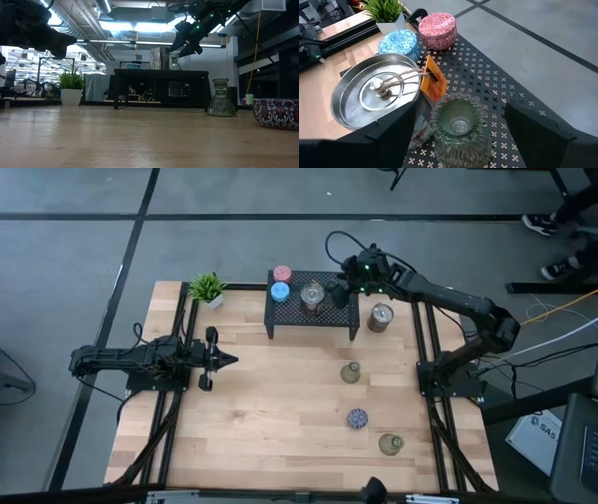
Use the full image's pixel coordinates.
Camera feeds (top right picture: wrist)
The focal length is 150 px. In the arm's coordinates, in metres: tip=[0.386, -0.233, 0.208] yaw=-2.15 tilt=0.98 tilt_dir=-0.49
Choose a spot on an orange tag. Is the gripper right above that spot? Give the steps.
Orange tag: pixel (435, 81)
Going straight down, the gripper lands at: (462, 111)
Error right in the image ≈ -0.024 m
Error up in the image ≈ 0.037 m
Image right, in the arm's axes = (cos(yaw), sin(yaw)) = (cos(-2.15), sin(-2.15)) = (-0.547, -0.837)
Image up, in the arm's axes = (-sin(yaw), cos(yaw)) = (0.837, -0.547)
Move = error right × image right + error up × image up = -0.024 × (-0.547, -0.837) + 0.037 × (0.837, -0.547) = (0.044, 0.000) m
Target = tip + move = (0.386, -0.233) + (0.044, 0.000) = (0.430, -0.233) m
Length of the move = √(0.044² + 0.000²) = 0.044 m
Lined up (within 0.02 m)? 0.044 ≥ 0.02, so no
